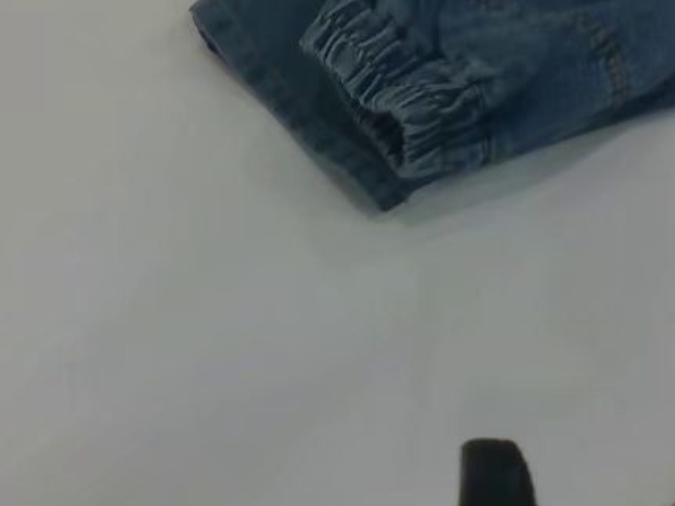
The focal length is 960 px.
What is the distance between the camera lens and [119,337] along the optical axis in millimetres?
502

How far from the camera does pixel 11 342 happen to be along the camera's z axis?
505 mm

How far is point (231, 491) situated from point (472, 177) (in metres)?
0.212

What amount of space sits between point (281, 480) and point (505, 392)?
0.119 meters

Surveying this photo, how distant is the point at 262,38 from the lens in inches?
21.70

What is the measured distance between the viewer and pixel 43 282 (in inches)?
20.39

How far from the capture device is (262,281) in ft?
1.674

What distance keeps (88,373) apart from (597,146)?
0.981 feet

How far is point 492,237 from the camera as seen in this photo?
1.681 ft

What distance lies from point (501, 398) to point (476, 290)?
2.36 inches

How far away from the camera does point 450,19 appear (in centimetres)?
49.7

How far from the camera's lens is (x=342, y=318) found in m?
0.498

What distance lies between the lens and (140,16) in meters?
0.588

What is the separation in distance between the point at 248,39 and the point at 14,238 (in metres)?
0.169

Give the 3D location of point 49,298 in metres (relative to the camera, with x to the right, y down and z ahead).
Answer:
(-0.152, 0.024, 0.514)

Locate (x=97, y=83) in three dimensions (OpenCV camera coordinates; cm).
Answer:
(-13.8, -9.8, 56.9)

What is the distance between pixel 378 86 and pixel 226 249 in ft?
0.397

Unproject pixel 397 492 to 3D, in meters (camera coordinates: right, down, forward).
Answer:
(0.029, 0.116, 0.456)
